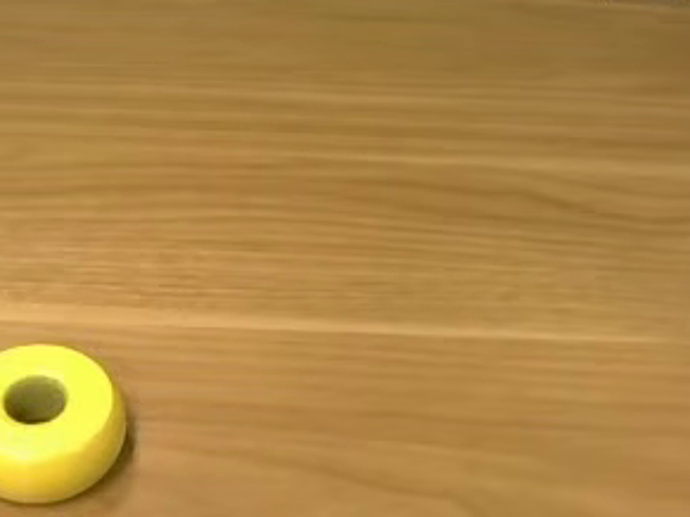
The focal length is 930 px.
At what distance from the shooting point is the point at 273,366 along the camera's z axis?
0.981 ft

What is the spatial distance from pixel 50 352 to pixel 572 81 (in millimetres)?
326

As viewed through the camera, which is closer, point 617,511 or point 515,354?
point 617,511

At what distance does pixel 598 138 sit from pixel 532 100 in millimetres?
39

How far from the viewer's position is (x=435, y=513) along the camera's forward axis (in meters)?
0.264

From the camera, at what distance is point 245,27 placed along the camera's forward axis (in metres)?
0.487

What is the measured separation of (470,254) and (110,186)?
142mm

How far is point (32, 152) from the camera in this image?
0.371 m

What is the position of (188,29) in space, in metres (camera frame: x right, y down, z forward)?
(-0.080, -0.116, 0.475)

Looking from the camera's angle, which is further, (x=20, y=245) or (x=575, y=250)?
(x=575, y=250)

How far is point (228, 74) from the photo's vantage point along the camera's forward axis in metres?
0.445

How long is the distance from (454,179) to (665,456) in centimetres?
15.2

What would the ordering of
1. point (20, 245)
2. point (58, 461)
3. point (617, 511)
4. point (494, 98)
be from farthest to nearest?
point (494, 98)
point (20, 245)
point (617, 511)
point (58, 461)

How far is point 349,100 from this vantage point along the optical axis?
44.4cm

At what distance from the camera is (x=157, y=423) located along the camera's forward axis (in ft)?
0.890

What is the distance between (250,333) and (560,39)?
301mm

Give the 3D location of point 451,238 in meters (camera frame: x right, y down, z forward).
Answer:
(0.040, -0.007, 0.370)

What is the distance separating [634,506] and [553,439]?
3.0 centimetres

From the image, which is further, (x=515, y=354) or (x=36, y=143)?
(x=36, y=143)

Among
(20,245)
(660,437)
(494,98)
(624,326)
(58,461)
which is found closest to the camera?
(58,461)

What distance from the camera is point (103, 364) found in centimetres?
28.7

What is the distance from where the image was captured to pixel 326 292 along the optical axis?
33.2 centimetres

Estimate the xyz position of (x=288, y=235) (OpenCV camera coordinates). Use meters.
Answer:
(-0.022, -0.008, 0.355)
